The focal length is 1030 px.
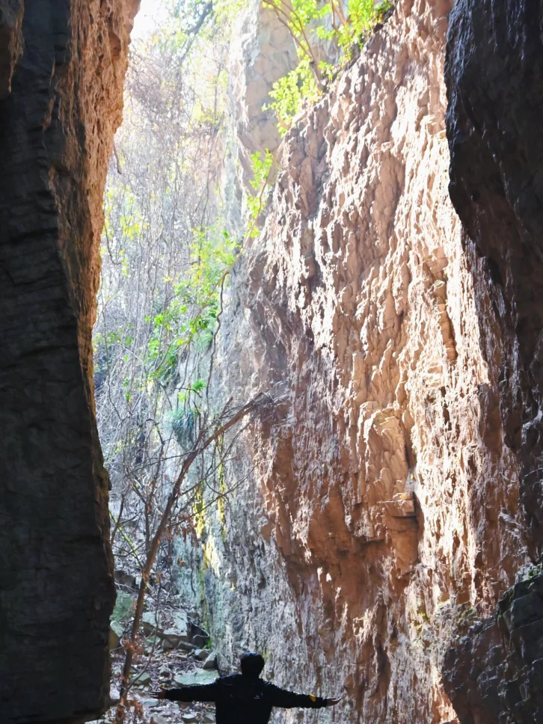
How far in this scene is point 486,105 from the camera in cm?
863

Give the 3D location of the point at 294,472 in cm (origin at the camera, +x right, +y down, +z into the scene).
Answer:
(37, 178, 1664)

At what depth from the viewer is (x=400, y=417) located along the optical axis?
44.4ft

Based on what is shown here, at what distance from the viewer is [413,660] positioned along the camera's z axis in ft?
41.7

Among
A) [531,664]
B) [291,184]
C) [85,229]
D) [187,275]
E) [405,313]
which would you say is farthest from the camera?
[187,275]

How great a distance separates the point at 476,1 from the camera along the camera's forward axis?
29.8 ft

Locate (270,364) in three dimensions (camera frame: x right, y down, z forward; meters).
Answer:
(-0.02, 0.05, 18.28)

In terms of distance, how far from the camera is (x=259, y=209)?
1946cm

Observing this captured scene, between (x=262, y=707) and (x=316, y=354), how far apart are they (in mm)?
8664

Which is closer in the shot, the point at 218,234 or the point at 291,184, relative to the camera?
the point at 291,184

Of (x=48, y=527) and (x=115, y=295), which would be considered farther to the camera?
(x=115, y=295)

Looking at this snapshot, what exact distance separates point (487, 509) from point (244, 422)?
29.2 feet

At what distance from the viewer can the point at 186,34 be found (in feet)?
88.2

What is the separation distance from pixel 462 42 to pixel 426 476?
5.41m

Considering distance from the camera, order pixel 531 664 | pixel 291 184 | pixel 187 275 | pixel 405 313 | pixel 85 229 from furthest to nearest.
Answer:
pixel 187 275 > pixel 291 184 > pixel 405 313 > pixel 85 229 > pixel 531 664

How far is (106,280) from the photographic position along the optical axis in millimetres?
23064

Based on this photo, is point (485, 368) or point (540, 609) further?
point (485, 368)

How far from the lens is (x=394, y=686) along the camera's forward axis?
524 inches

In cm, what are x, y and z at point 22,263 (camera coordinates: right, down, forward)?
(-213, -84, 876)

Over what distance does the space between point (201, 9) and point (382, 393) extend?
16.7 m

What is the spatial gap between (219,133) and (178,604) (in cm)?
1124

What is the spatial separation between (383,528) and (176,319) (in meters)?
7.91

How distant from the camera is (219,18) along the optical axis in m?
24.8
